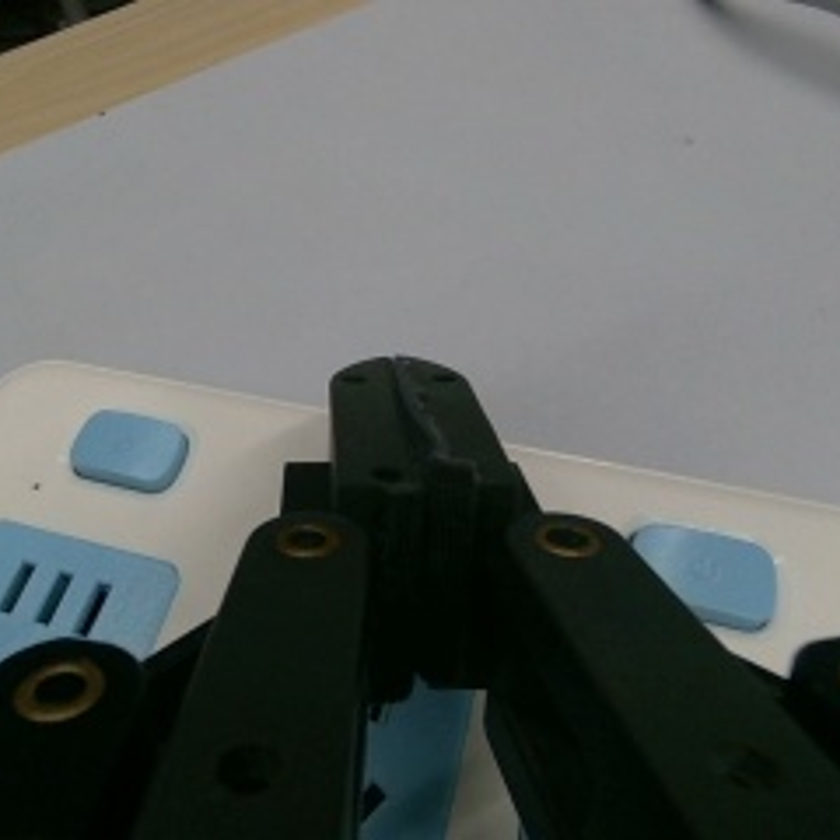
**Question:** Could you tell me the width of the small blue switch button @ (131, 446)?
**Answer:** About 0.012 metres.

**Question:** What's the camera's distance to the small blue switch button @ (131, 446)?
**Answer:** It's about 0.119 metres away.

